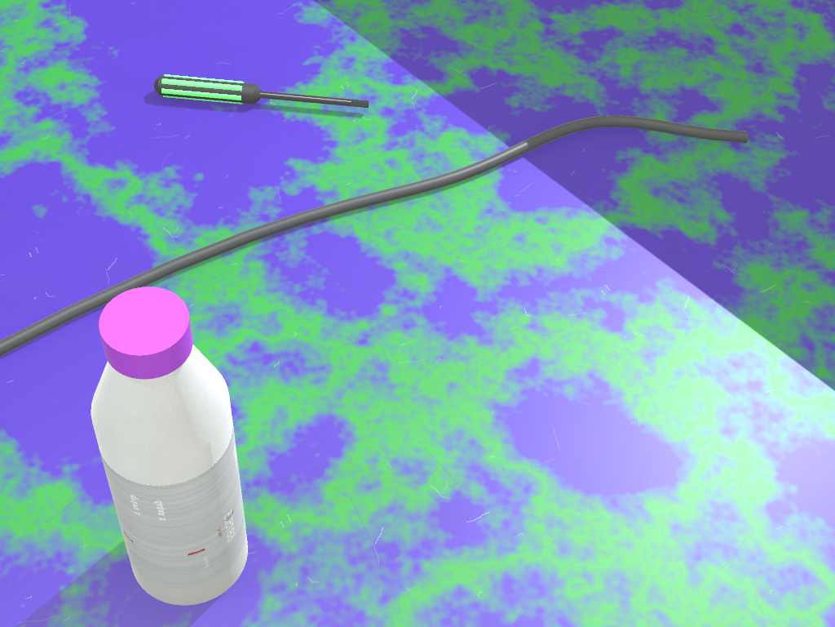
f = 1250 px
(1) does the camera sit more than 40 cm from the screwdriver at (235, 91)
Return a boolean.
Solution: True
(2) How far does the bottle at (169, 450) lie from the point of view of this shot?
Solution: Depth: 44.2 cm.
(3) Where along the depth axis is the spot at (305, 460), counting from the camera?
Solution: Looks like 57.5 cm.
(4) Tell me which of the spot at (192, 384) and the spot at (466, 528) sits nearer to the lens.
Solution: The spot at (192, 384) is closer to the camera.
(5) So how far away from us is the spot at (194, 251) in this picture?
Solution: 64.6 cm, roughly.
(6) Need to know the nearer one: the spot at (218, 567) or the spot at (108, 22).
Solution: It's the spot at (218, 567).
